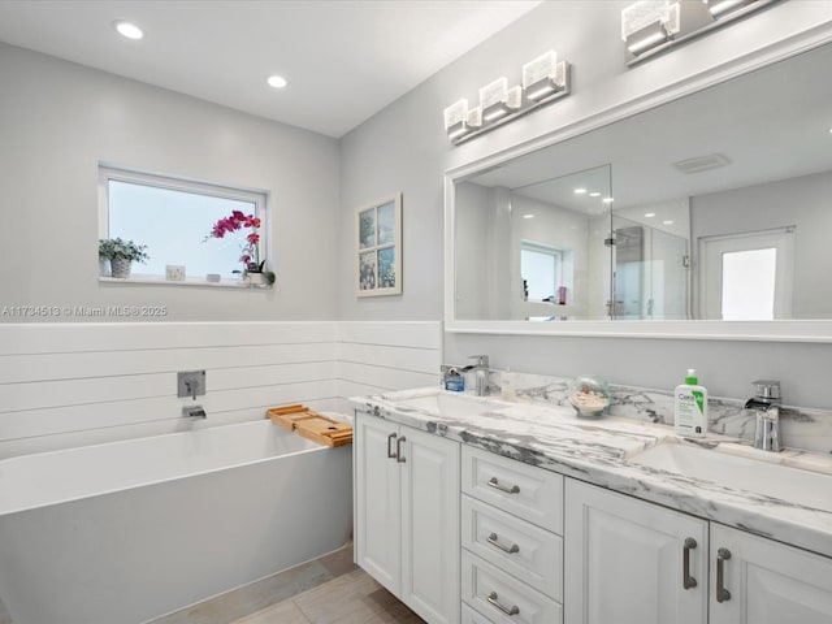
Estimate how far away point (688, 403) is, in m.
1.312
